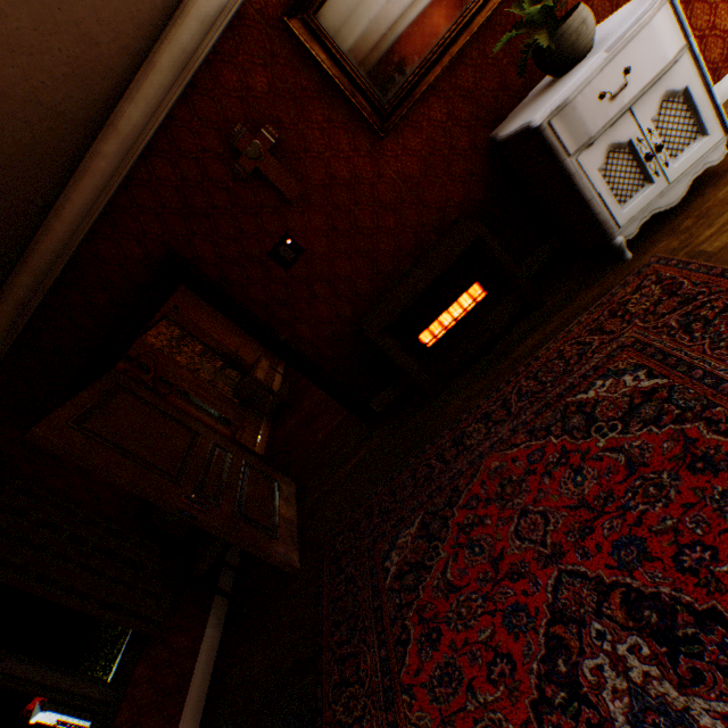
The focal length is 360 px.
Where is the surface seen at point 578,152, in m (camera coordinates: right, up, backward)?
(1.34, 1.32, -2.27)

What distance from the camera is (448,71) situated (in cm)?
267

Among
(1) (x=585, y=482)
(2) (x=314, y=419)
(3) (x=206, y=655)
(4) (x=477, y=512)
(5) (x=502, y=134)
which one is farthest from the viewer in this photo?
(2) (x=314, y=419)

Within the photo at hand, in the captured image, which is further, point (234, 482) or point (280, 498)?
point (280, 498)

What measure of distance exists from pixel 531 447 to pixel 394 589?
1218 mm

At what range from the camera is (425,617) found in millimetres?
1989

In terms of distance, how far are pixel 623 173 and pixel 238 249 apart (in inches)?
112

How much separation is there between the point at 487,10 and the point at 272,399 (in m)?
6.23

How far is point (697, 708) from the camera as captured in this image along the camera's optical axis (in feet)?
3.71

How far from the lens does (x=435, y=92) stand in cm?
271

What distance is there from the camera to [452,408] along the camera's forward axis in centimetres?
301

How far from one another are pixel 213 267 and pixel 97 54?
4.64 feet

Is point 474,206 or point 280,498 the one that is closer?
point 474,206

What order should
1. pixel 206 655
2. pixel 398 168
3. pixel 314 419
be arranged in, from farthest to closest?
1. pixel 314 419
2. pixel 206 655
3. pixel 398 168

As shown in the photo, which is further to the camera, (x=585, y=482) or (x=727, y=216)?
(x=727, y=216)

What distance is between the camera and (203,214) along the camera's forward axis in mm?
2914

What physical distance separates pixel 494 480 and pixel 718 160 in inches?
100.0

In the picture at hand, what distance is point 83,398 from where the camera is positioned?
2.91m

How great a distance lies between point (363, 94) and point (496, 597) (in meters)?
3.29

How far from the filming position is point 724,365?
1.69 metres

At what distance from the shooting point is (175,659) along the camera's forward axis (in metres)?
3.05

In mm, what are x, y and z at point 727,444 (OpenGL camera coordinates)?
(1483, -327, -1485)

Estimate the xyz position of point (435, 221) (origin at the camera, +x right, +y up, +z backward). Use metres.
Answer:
(0.61, 1.22, -3.10)
